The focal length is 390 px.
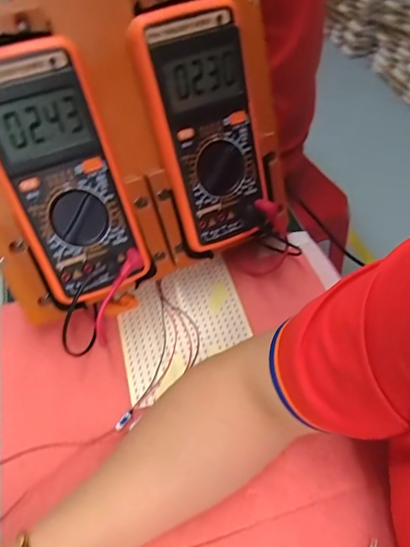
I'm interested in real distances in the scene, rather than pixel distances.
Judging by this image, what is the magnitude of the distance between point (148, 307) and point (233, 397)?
163 millimetres

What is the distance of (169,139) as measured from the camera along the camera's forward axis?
12.53 inches

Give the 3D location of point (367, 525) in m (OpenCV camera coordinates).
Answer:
(0.120, 0.186, 0.270)

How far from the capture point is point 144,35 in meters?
0.29

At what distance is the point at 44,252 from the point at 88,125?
0.336 feet

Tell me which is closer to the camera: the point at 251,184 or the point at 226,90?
the point at 226,90

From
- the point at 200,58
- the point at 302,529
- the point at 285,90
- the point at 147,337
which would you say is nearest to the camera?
the point at 302,529

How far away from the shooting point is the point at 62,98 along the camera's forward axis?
279mm

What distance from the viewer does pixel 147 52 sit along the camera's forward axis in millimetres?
291

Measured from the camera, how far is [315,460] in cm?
29.9

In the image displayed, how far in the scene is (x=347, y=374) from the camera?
0.21m

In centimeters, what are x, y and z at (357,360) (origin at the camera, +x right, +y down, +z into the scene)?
(8.2, 4.8, 20.6)

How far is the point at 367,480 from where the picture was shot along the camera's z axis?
0.940ft

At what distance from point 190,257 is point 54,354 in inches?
6.19

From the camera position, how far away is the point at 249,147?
1.130ft

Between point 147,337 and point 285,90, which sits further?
point 285,90

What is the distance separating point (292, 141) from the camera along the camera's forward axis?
0.71m

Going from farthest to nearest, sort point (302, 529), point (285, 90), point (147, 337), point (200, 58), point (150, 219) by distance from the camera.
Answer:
point (285, 90) → point (147, 337) → point (150, 219) → point (200, 58) → point (302, 529)

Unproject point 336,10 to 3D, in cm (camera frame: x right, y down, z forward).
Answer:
(69.6, -138.6, 218.4)

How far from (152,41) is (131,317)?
0.777 feet

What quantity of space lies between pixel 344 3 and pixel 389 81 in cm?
58.1

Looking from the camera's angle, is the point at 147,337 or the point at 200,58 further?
the point at 147,337

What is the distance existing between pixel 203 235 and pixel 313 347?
0.16 m
